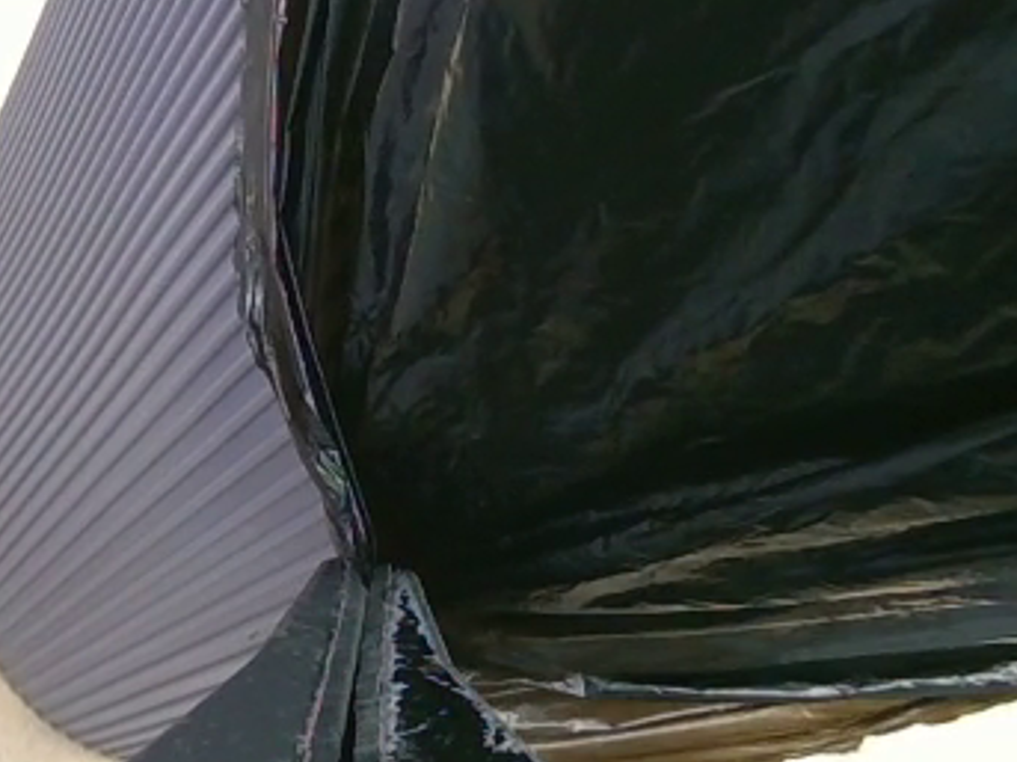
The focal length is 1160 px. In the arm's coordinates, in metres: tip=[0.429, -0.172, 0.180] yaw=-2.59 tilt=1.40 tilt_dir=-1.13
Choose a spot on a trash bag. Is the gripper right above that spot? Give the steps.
Trash bag: pixel (805, 170)
Spot straight below the gripper: (367, 591)
Gap right in the picture: about -0.003 m
Gap up in the picture: about 0.012 m
Picture right, in the arm's axes = (cos(yaw), sin(yaw)) = (cos(-2.59), sin(-2.59)) = (-0.852, -0.524)
Picture up, in the arm's axes = (-sin(yaw), cos(yaw)) = (0.524, -0.852)
Move = gap right * picture right + gap up * picture up = -0.003 * (-0.852, -0.524) + 0.012 * (0.524, -0.852) = (0.009, -0.009) m
Goal = tip + move = (0.429, -0.172) + (0.009, -0.009) = (0.438, -0.181) m
Distance to move = sqrt(0.009^2 + (-0.009)^2) = 0.013 m
Lined up (within 0.02 m)? 0.013 < 0.02, so yes
